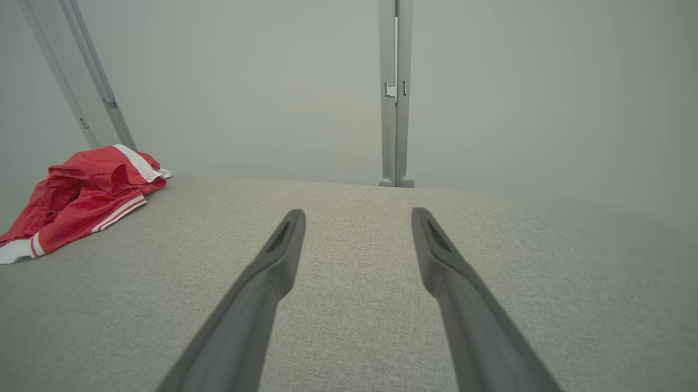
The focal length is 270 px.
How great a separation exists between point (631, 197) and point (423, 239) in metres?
0.853

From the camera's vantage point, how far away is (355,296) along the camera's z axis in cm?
24.9

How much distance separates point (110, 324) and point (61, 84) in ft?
3.099

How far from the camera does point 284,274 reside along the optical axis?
0.081 metres

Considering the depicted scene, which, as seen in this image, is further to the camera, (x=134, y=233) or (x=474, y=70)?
(x=474, y=70)

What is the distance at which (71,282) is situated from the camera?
296 millimetres

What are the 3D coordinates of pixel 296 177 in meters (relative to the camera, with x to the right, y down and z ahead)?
(-0.164, -0.054, 0.844)

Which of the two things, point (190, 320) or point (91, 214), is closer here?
point (190, 320)

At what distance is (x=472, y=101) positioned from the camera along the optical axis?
622 millimetres

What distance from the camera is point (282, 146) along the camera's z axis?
31.70 inches

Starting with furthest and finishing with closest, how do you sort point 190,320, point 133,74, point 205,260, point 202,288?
point 133,74 → point 205,260 → point 202,288 → point 190,320

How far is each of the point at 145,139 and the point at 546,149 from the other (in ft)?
4.067

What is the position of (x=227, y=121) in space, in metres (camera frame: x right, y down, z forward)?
(-0.369, -0.226, 0.816)

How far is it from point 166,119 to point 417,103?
0.806 m

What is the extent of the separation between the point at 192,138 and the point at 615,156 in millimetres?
1173

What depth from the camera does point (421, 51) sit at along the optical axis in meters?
0.603

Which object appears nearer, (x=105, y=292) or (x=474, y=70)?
(x=105, y=292)

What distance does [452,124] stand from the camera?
65.8 cm

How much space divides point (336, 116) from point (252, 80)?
0.256 metres

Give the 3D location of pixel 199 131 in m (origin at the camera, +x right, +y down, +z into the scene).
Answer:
(-0.483, -0.206, 0.863)

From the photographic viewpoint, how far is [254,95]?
0.751 metres

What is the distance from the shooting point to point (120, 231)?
37.8cm

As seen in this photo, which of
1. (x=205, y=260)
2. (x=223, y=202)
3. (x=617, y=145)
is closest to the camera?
(x=205, y=260)
